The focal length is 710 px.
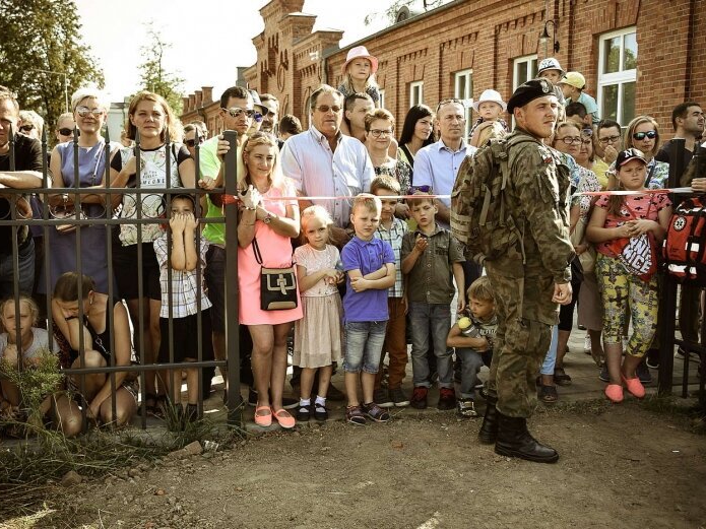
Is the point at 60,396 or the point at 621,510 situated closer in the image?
the point at 621,510

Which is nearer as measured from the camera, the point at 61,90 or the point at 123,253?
the point at 123,253

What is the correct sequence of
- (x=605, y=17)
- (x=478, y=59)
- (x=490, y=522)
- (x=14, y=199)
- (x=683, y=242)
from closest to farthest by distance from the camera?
(x=490, y=522) < (x=14, y=199) < (x=683, y=242) < (x=605, y=17) < (x=478, y=59)

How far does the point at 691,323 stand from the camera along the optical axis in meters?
5.50

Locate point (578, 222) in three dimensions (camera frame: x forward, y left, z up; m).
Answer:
(5.55, -1.76, 0.32)

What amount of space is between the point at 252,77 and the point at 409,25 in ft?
52.6

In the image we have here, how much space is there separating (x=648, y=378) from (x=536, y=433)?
1.73 meters

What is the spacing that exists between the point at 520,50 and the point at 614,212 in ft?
34.9

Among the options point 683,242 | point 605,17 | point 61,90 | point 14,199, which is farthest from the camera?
point 61,90

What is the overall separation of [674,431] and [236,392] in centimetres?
296

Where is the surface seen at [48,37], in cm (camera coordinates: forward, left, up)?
(2649, 1130, 844)

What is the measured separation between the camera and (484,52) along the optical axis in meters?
16.6

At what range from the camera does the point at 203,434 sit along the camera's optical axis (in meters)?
4.51

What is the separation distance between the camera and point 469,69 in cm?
1757

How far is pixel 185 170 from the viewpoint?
471 centimetres

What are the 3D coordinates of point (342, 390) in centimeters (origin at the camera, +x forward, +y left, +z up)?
(576, 8, -102)

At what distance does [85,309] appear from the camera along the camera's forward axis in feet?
15.3

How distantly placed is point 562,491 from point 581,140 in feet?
10.4

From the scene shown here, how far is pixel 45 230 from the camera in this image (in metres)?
4.19

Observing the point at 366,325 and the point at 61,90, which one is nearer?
the point at 366,325

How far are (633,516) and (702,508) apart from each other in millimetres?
403

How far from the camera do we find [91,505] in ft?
12.1

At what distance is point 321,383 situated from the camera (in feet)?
16.6
